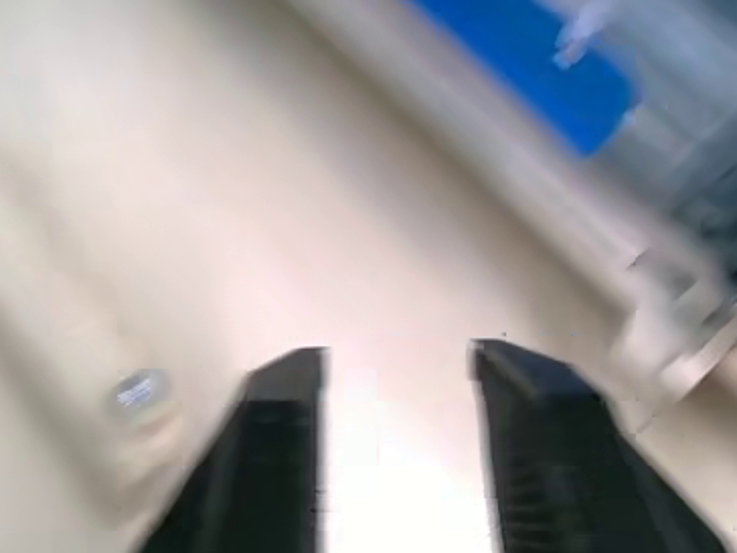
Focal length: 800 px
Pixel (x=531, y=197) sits 20 cm from the camera.
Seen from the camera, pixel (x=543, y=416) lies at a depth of 8 cm.
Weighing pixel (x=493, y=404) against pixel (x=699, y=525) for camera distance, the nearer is pixel (x=699, y=525).
